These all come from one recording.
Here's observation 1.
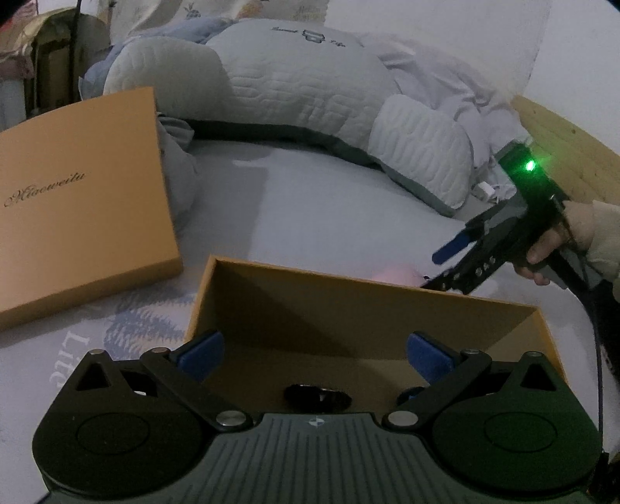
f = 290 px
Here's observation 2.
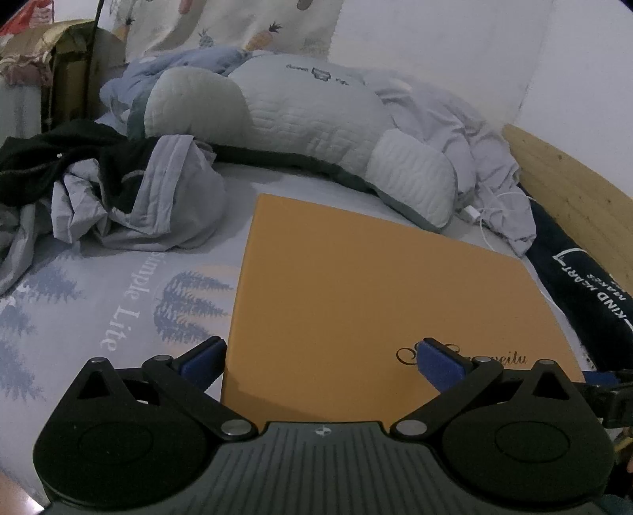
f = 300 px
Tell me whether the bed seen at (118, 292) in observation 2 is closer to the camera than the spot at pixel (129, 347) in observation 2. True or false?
false
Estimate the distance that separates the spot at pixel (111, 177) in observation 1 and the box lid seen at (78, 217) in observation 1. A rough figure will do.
55 millimetres
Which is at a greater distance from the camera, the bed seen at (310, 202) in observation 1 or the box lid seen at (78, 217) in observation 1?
the bed
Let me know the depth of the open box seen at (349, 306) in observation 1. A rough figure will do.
204 millimetres
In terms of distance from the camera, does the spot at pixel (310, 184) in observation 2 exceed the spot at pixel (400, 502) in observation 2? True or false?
true
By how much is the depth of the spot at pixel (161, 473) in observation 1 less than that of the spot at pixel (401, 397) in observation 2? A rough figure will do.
91 millimetres
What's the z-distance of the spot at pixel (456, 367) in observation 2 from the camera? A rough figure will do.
101 millimetres
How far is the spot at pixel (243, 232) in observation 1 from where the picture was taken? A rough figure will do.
368 millimetres
